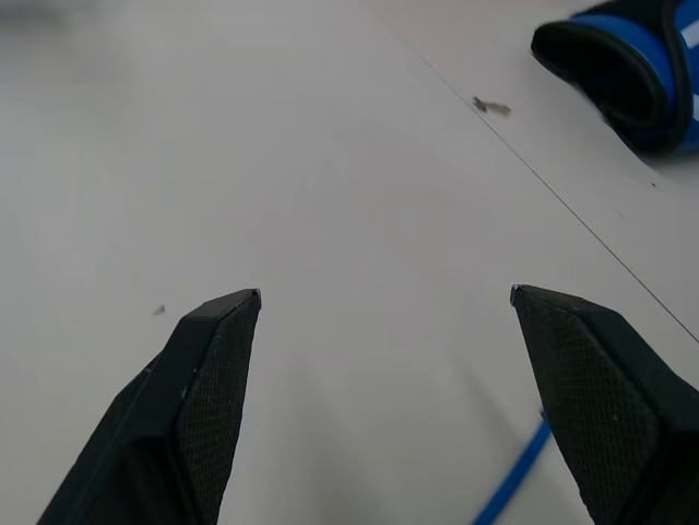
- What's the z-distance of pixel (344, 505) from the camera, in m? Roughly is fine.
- 0.13 m
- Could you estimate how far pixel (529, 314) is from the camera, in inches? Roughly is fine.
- 4 in
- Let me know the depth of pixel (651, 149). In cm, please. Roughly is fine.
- 29 cm
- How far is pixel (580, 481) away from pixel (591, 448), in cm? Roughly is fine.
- 1 cm
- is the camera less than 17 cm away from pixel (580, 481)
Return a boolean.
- True
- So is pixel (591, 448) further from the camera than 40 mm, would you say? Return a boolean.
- True
